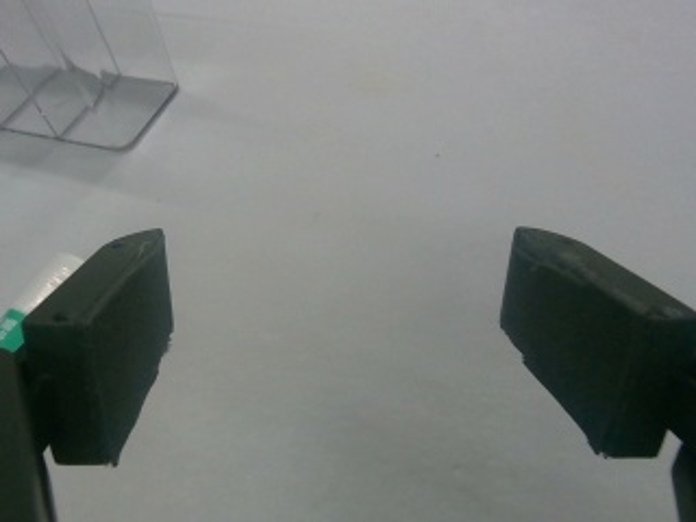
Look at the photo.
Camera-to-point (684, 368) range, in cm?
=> 7.5
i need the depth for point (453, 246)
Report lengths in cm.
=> 19.0
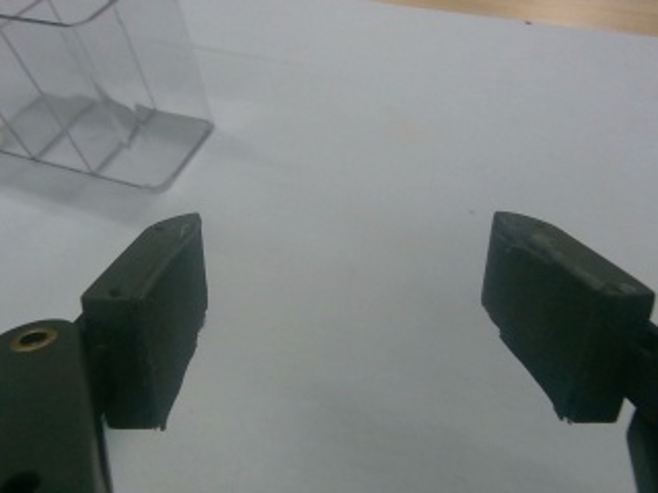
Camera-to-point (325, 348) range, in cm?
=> 17.0
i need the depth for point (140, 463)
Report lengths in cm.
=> 14.8
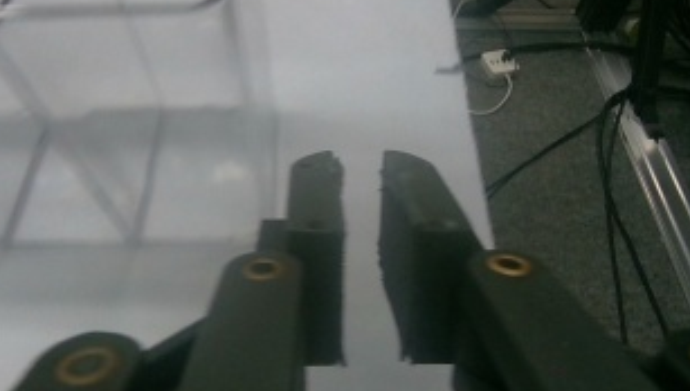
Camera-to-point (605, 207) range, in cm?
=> 97.3
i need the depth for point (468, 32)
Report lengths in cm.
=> 126.7
